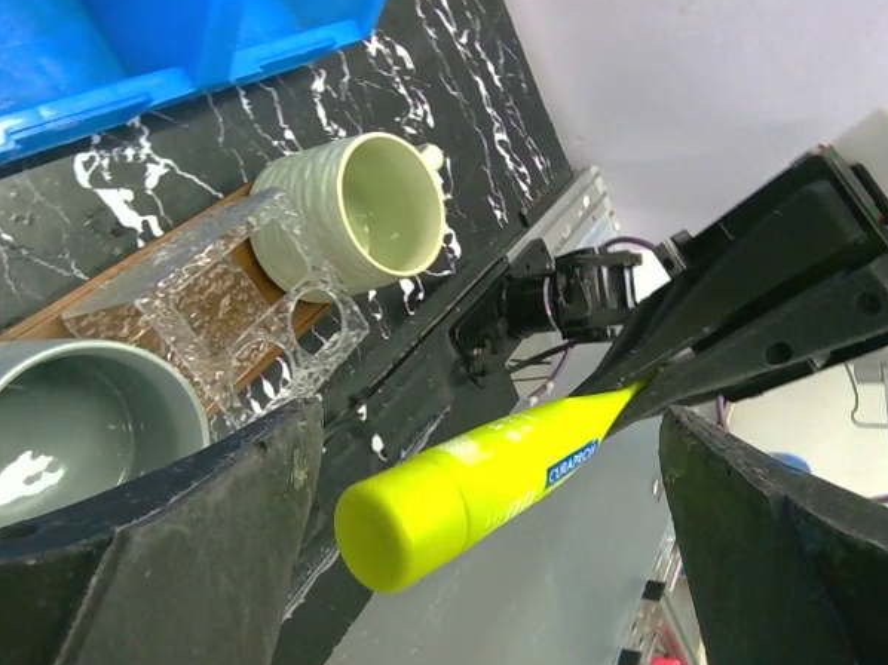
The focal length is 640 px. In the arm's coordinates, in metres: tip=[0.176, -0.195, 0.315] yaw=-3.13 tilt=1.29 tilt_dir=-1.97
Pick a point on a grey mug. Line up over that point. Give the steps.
Grey mug: pixel (39, 420)
Where the gripper would land: (36, 433)
Gap right in the picture ≈ 0.000 m
Gap up in the picture ≈ 0.006 m
Picture right, in the arm's axes = (cos(yaw), sin(yaw)) = (cos(-3.13), sin(-3.13)) = (-1.000, -0.012)
Picture up, in the arm's axes = (-sin(yaw), cos(yaw)) = (0.012, -1.000)
Move = gap right × picture right + gap up × picture up = 0.000 × (-1.000, -0.012) + 0.006 × (0.012, -1.000) = (0.000, -0.006) m
New position = tip + move = (0.176, -0.195) + (0.000, -0.006) = (0.176, -0.201) m
Distance to move = √(0.000² + (-0.006)²) = 0.006 m
Lined up to begin with (within 0.02 m)? 0.006 < 0.02, so yes
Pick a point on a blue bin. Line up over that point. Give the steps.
Blue bin: pixel (34, 54)
Where the gripper would land: (36, 433)
Gap right in the picture ≈ -0.019 m
Gap up in the picture ≈ 0.203 m
Picture right, in the arm's axes = (cos(yaw), sin(yaw)) = (cos(-3.13), sin(-3.13)) = (-1.000, -0.012)
Picture up, in the arm's axes = (-sin(yaw), cos(yaw)) = (0.012, -1.000)
Move = gap right × picture right + gap up × picture up = -0.019 × (-1.000, -0.012) + 0.203 × (0.012, -1.000) = (0.021, -0.203) m
New position = tip + move = (0.176, -0.195) + (0.021, -0.203) = (0.197, -0.398) m
Distance to move = √(0.021² + (-0.203)²) = 0.204 m
Lined up to begin with (within 0.02 m)? 0.204 ≥ 0.02, so no
